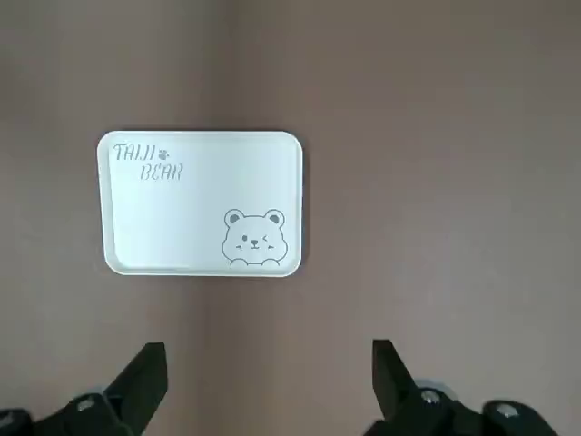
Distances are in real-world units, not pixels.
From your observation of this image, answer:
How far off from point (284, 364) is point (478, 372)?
32.2cm

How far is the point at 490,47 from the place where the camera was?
19.94 inches

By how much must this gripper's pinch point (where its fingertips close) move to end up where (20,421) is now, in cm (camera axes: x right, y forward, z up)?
(-6.2, -6.4, 0.2)

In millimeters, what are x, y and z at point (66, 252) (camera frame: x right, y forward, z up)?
(-360, 559, -53)

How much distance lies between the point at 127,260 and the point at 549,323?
2.252ft

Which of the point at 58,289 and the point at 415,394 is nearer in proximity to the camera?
the point at 415,394

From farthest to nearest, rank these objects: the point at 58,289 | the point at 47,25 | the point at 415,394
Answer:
the point at 58,289, the point at 47,25, the point at 415,394

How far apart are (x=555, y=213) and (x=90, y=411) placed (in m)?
0.65

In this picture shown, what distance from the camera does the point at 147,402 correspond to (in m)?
0.12

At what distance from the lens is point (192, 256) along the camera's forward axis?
55.5 cm

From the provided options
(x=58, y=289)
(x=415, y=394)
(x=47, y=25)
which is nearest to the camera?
(x=415, y=394)

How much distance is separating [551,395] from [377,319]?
32.2 cm

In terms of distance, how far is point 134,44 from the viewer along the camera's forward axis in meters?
0.51

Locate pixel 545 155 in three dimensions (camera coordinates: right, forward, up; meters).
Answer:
(0.383, 0.527, 0.097)

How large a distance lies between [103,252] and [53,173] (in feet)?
0.47

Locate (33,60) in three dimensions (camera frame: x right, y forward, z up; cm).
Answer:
(-38.4, 51.8, 23.6)

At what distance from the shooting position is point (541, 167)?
20.85 inches

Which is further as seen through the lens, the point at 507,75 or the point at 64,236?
the point at 64,236

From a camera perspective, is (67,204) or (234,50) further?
(67,204)

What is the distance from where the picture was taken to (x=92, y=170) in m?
0.54

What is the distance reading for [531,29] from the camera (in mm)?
502

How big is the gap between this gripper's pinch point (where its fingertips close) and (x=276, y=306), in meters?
0.42

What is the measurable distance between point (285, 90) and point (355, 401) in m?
0.51

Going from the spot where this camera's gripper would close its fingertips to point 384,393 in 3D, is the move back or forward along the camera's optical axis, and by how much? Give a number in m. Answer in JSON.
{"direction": "back", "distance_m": 0.037}

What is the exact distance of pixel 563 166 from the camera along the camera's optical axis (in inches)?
20.83

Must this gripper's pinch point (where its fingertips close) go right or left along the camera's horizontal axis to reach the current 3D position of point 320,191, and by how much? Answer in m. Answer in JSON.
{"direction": "right", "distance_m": 0.053}

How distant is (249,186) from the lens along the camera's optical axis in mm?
538
